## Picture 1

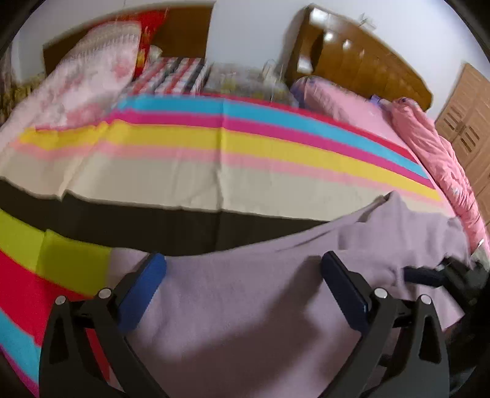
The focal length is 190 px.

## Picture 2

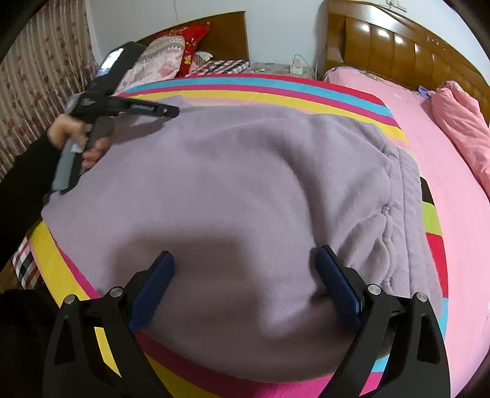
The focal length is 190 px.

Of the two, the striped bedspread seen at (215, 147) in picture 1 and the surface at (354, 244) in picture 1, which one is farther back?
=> The striped bedspread seen at (215, 147) in picture 1.
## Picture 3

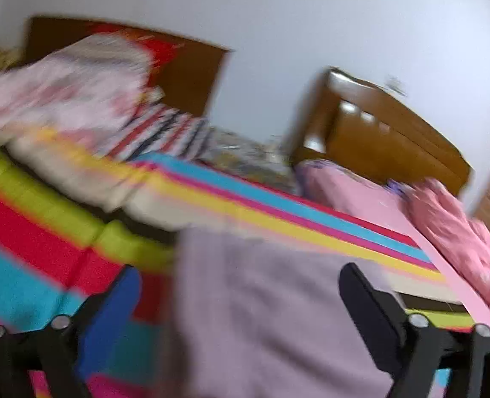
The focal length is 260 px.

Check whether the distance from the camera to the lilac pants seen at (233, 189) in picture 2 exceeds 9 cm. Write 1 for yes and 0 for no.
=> 1
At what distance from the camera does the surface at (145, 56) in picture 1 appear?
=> 68.5 cm or so.
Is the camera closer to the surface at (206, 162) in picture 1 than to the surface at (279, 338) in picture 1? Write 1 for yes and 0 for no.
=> 0
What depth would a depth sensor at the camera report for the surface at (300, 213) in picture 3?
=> 55.2 cm from the camera.
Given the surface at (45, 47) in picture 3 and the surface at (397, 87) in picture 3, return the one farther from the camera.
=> The surface at (397, 87) in picture 3 lies farther out.
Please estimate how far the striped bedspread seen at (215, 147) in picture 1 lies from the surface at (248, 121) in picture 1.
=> My estimate is 8.9 cm.
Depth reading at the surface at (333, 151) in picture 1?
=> 27.8 cm.
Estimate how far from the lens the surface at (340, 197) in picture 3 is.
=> Close to 114.1 cm.
